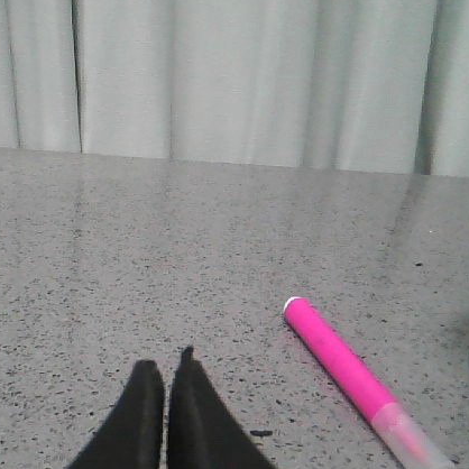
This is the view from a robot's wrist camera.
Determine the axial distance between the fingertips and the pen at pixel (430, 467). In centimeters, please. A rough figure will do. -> approx. 7 centimeters
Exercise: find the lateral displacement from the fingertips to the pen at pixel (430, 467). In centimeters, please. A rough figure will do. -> 10 centimeters right
